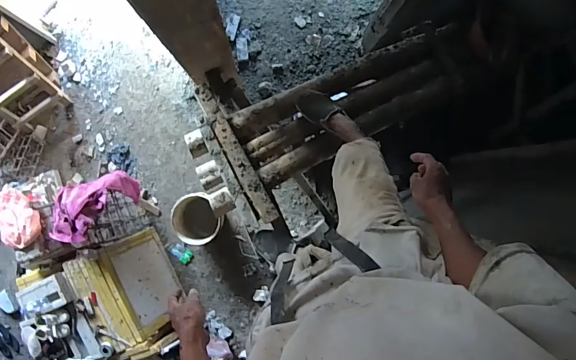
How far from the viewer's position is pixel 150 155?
9.275 ft

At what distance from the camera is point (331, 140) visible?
1.353m

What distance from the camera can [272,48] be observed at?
9.407ft

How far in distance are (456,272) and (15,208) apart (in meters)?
2.429

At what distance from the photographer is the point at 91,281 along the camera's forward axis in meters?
2.164

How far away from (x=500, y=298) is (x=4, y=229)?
8.498 ft

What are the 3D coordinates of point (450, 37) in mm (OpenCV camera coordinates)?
(618, -546, 1358)

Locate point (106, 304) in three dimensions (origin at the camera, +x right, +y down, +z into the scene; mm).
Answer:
(-1118, 761, 2174)

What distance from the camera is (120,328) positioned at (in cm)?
219.8

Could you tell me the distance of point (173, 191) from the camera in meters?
2.838

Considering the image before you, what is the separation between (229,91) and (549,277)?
1.314m

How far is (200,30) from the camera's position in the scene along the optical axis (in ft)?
3.294

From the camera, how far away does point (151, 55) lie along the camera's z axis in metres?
2.859

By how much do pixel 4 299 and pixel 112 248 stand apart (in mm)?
1526

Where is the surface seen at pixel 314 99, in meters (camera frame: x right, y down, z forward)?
(0.091, -0.274, 1.342)

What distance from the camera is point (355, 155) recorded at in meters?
0.875
